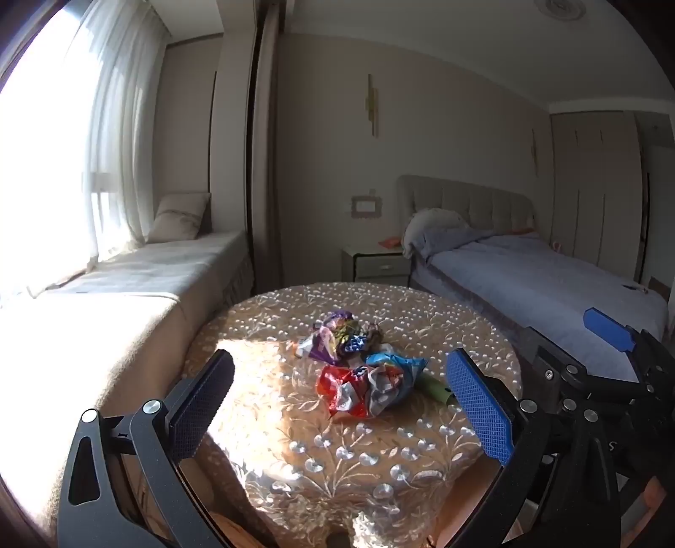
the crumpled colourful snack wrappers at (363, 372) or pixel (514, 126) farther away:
Pixel (514, 126)
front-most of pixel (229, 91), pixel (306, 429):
Pixel (306, 429)
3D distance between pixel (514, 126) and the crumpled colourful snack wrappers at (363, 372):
3.43 m
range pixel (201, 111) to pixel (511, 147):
3.15 m
